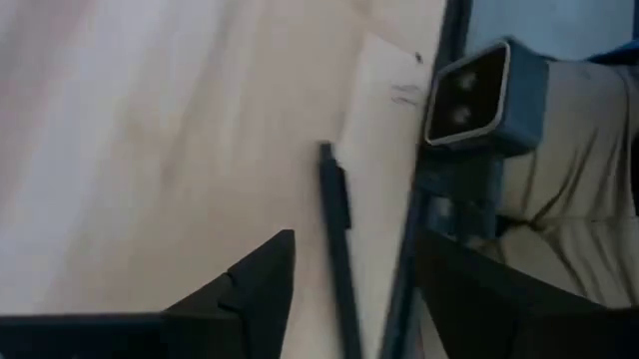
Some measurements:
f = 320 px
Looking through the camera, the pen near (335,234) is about 142 millimetres away.
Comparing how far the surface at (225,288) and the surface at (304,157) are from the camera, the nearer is the surface at (225,288).
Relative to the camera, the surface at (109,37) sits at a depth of 128 millimetres.
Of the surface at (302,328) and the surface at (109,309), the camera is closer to the surface at (109,309).
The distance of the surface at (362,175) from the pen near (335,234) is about 32 millimetres.
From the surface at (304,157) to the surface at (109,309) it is 94 millimetres.
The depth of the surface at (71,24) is 124 millimetres.
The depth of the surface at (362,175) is 153 millimetres.
